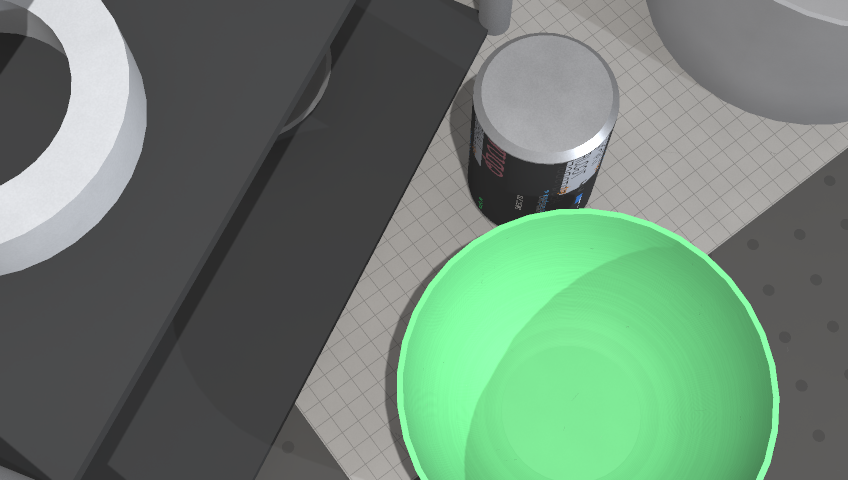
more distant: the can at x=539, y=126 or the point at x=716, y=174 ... the point at x=716, y=174
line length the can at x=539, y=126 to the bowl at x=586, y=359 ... 144 mm
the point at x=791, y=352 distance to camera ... 620 mm
